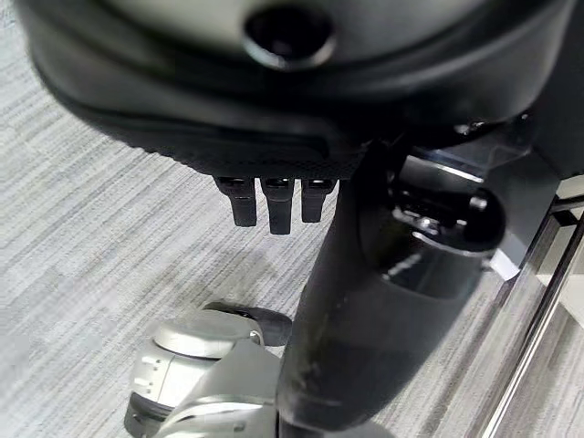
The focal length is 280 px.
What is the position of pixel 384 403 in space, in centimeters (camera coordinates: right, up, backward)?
(2.4, -5.0, -8.2)

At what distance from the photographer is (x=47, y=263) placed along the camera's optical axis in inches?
19.56

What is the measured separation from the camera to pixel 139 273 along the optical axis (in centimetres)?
53.7

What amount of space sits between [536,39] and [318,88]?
36 millimetres

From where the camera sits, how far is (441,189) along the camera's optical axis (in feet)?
0.199

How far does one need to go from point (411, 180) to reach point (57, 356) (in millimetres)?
653

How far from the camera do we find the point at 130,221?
54.1 centimetres

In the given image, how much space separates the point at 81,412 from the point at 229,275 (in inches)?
13.12

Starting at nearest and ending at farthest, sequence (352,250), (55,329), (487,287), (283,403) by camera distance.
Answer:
(352,250)
(283,403)
(55,329)
(487,287)

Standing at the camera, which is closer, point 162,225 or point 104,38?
point 104,38

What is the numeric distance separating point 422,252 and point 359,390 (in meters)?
0.045

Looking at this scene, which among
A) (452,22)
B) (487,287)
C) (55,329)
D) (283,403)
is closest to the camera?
(452,22)

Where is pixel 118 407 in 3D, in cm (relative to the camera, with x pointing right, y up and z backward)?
(-33.2, -31.3, -50.8)

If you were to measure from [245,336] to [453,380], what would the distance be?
1.968 ft

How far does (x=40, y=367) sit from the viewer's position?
1.561ft

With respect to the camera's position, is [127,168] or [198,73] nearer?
[198,73]

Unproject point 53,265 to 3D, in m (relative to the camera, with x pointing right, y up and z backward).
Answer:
(-0.441, -0.058, -0.498)

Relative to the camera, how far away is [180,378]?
21.8 centimetres

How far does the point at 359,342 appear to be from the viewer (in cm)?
7.2

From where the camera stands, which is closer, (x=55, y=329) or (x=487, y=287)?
(x=55, y=329)

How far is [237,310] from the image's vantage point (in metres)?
0.570

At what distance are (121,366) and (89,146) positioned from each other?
0.418 metres

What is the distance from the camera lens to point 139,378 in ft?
0.748
